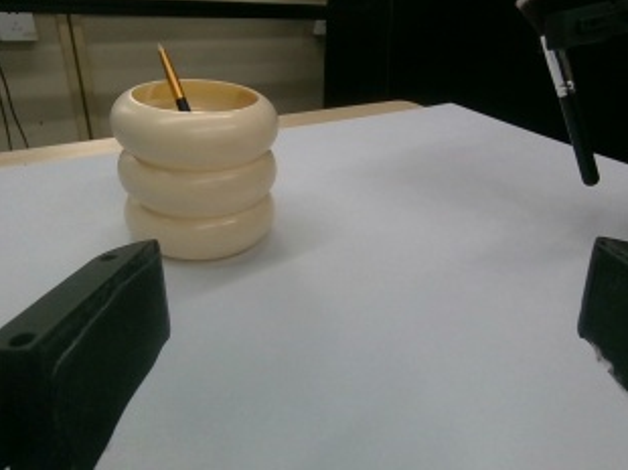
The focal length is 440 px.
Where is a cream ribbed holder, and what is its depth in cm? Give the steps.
Pixel: (195, 169)
Endpoints: (118, 169), (274, 169)
Apparent size = 274 − 118 = 156 px
Real size ≈ 9.6 cm
Depth = focal length × real size / apparent size = 440 × 9.6 / 156 = 27.1 cm
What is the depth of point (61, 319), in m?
0.06
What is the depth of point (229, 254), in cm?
29.5
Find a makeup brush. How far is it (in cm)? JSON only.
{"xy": [535, 7], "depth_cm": 30.2}
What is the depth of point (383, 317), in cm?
26.5
